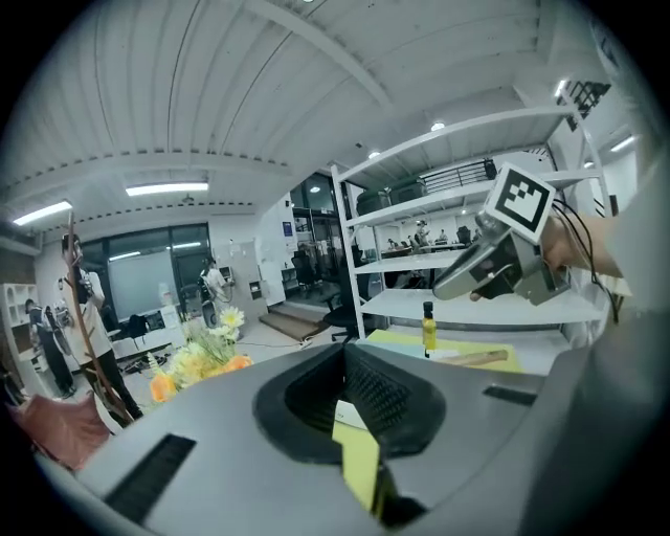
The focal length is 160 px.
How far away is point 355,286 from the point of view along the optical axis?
1.413 m

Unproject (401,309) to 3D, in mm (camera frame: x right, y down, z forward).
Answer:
(541, 354, 1265)

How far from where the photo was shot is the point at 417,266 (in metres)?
1.039

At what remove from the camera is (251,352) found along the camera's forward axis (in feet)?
6.703

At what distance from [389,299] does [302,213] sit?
463.9 centimetres

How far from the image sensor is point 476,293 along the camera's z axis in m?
0.189

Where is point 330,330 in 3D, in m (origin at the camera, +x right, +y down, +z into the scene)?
(-0.117, 0.997, 2.412)

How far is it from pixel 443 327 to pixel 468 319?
0.861 metres

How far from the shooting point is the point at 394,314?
120.6cm

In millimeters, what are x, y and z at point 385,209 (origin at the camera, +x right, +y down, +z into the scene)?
(351, -424, 1091)

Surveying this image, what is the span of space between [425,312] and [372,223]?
115.3cm

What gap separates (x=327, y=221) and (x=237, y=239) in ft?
11.309

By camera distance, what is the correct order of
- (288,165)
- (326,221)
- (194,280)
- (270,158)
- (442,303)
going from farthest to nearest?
(326,221), (194,280), (288,165), (270,158), (442,303)

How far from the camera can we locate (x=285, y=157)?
7.305 ft

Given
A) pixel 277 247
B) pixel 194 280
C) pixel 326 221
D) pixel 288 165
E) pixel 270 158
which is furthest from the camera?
pixel 326 221

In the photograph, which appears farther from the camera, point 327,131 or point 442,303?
point 327,131

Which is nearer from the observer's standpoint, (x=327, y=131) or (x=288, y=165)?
(x=327, y=131)

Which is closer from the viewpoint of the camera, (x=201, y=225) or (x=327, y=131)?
(x=327, y=131)

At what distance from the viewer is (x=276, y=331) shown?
2.687 m

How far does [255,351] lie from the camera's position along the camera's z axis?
2.063 meters

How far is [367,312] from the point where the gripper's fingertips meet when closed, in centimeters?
133.4

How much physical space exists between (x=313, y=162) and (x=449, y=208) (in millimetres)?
2120

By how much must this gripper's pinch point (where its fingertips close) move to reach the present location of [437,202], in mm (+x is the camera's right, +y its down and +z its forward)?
(649, -485, 793)

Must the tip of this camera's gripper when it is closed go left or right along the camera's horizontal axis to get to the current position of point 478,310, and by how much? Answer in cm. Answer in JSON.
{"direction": "right", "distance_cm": 101.7}

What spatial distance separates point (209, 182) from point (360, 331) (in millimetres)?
3442

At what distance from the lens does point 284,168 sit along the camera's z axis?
2.436 metres

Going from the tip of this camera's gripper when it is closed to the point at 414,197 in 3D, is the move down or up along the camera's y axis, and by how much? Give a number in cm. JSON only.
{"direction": "up", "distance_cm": 59.1}
